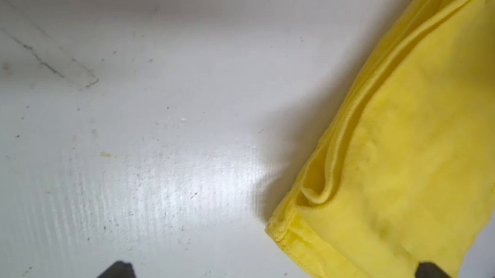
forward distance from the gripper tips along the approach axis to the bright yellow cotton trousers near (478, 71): 0.178 metres
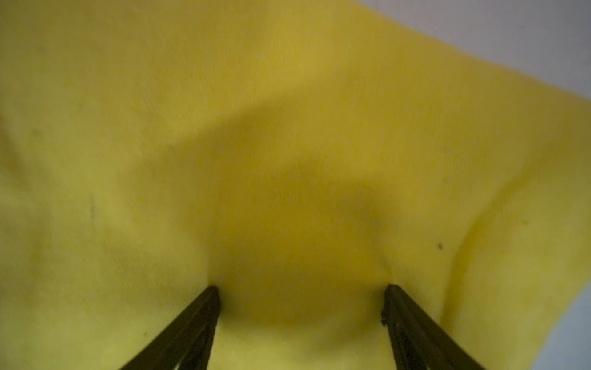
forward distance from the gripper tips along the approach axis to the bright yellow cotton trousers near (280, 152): 0.027 metres
